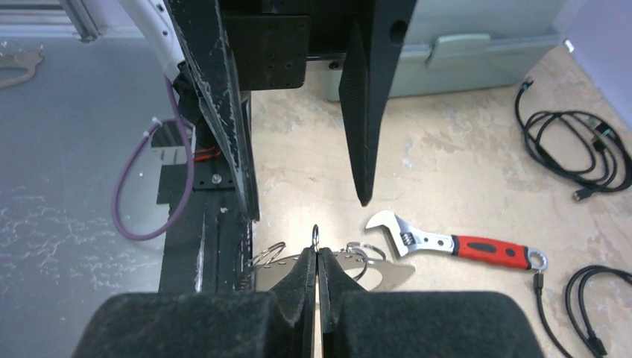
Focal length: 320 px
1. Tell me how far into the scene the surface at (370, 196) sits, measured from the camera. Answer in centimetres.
The camera is 16.3 cm from the surface at (370, 196).
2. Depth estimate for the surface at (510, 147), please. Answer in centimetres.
Roughly 56.2 cm.
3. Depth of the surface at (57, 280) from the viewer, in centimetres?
It's 38.8 cm away.
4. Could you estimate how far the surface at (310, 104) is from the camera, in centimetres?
Around 57.5 cm.
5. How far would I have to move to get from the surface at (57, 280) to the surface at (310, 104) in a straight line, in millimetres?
438 mm
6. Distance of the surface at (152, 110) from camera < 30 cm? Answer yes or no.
No
